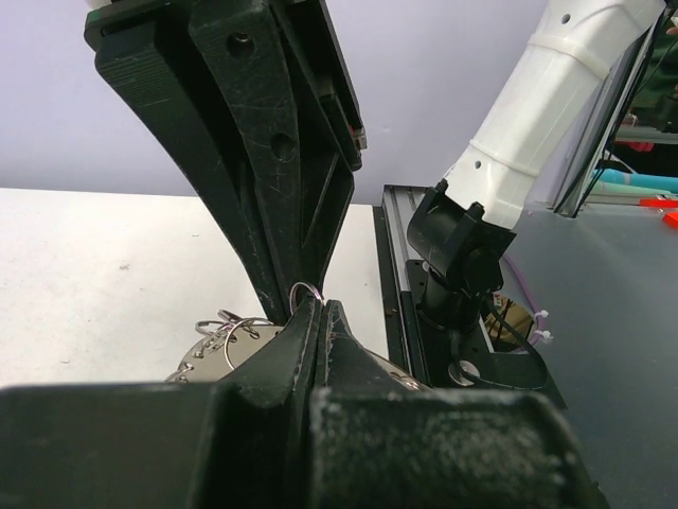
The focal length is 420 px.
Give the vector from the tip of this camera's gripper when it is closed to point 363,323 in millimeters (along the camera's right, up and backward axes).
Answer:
(35, -54, -308)

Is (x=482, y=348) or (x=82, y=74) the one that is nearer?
(x=482, y=348)

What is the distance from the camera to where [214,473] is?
0.117 feet

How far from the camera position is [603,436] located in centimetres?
36.2

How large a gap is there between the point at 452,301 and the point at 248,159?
31.8cm

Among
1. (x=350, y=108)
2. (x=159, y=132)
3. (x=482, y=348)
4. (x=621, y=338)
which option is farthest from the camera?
(x=621, y=338)

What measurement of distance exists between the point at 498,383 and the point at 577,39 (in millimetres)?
293

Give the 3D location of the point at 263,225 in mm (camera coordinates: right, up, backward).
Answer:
(-27, 12, -151)

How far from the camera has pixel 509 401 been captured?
33 millimetres

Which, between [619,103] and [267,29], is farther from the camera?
[619,103]

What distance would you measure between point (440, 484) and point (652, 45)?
677 millimetres

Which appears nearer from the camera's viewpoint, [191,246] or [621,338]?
[621,338]

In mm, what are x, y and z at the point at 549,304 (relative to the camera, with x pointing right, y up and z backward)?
(255, -55, -497)

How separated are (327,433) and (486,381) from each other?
40.2 centimetres

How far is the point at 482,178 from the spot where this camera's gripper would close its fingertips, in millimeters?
253

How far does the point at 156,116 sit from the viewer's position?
13.0 centimetres

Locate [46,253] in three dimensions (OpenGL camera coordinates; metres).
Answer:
(-0.369, 0.007, -0.523)

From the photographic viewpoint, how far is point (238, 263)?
52.8 cm

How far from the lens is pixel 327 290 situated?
1.637ft

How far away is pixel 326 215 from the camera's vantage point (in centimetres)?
18.2

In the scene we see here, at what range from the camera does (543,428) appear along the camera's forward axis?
1.24 inches

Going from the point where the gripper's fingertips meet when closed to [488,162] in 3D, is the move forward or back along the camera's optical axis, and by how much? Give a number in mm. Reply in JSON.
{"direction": "forward", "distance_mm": 199}

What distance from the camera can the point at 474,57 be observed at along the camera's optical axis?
1.897 ft

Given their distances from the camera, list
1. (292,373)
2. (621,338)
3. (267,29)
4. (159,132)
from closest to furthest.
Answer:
(292,373) < (267,29) < (159,132) < (621,338)

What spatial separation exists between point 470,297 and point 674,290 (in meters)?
0.336

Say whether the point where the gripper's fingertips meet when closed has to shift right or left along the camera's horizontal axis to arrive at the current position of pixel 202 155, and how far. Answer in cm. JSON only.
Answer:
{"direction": "left", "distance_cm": 4.0}

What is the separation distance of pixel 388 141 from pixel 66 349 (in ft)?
1.660
